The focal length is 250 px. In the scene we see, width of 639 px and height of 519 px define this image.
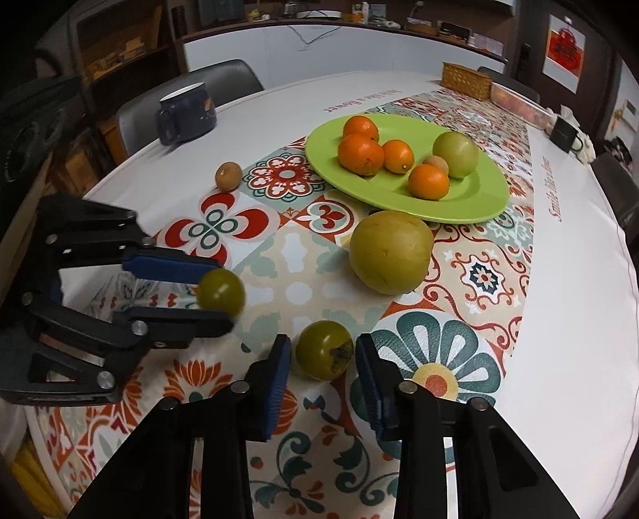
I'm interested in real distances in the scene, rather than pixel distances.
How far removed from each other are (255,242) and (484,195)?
0.692 feet

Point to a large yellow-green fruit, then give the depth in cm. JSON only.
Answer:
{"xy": [391, 251], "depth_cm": 11.9}

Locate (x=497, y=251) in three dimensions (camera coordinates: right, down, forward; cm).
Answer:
(14.7, -2.0, 17.1)

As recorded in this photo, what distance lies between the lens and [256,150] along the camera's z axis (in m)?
0.27

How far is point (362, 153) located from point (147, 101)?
1.681ft

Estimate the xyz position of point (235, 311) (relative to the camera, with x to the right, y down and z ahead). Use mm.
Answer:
(-47, 19, 124)

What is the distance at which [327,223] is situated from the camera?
0.615 feet

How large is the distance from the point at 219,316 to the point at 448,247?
0.543ft

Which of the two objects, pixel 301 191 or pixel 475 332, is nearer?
pixel 475 332

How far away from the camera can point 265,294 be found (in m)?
0.15

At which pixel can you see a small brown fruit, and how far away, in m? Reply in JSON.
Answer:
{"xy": [228, 174], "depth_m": 0.201}

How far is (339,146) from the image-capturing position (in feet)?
0.66

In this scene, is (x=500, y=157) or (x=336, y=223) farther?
(x=500, y=157)

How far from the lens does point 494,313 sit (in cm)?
14.0

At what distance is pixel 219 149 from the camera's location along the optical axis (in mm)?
277

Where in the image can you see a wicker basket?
(465, 81)

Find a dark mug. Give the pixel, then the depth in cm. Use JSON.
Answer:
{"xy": [185, 113], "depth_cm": 26.8}

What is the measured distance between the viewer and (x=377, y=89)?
1.482 feet

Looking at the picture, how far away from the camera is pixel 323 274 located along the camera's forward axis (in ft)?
0.53

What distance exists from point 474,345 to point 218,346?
15.8 centimetres

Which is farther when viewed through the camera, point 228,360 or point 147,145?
point 147,145
